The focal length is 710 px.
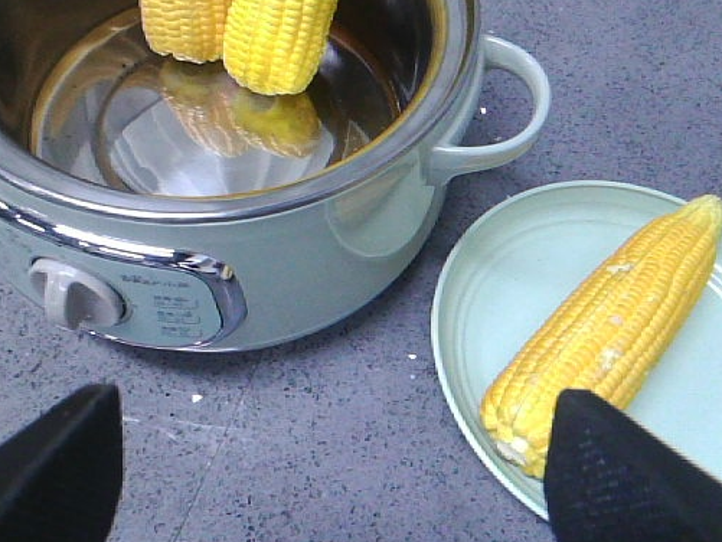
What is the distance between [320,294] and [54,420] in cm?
21.3

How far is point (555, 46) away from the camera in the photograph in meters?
0.500

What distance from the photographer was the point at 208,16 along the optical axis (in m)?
0.363

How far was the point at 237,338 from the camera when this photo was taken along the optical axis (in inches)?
12.26

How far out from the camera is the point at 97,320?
287mm

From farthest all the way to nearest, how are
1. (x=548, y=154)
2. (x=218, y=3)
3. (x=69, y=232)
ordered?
(x=548, y=154) > (x=218, y=3) > (x=69, y=232)

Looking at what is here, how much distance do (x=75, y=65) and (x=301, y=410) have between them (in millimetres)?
224

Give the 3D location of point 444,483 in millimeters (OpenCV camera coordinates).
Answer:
(40, 101, 343)

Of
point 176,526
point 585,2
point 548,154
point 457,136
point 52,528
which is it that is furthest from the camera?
point 585,2

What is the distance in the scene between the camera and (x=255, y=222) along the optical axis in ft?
0.841

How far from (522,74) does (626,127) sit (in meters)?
0.185

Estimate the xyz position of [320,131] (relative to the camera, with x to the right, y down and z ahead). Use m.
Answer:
(-0.022, -0.078, 0.397)

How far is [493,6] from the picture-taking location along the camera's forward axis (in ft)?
1.691

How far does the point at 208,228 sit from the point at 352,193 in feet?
0.180

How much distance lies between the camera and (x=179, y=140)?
38.4 centimetres

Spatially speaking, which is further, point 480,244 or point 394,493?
point 480,244

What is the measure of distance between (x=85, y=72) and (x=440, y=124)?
217mm

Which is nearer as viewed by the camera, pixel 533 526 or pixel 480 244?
pixel 533 526

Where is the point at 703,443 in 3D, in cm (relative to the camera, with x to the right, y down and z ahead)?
(16.6, 8.3, 35.4)

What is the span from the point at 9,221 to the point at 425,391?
0.686ft

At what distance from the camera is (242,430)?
34.8 cm

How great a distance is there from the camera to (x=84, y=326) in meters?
0.297

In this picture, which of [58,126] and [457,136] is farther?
[58,126]
